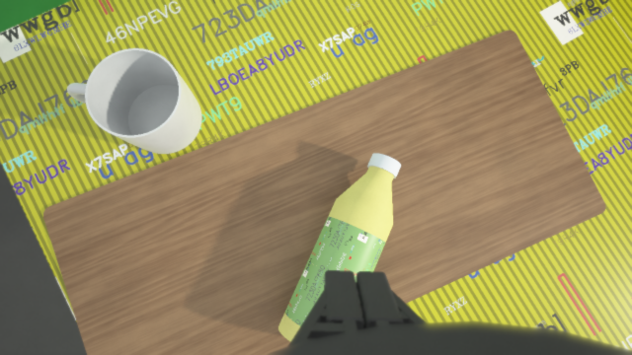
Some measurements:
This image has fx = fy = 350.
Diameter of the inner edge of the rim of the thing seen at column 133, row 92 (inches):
3.1 in
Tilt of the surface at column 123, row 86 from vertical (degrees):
2°
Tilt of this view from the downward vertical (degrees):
9°
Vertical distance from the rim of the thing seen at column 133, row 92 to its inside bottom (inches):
2.8 in
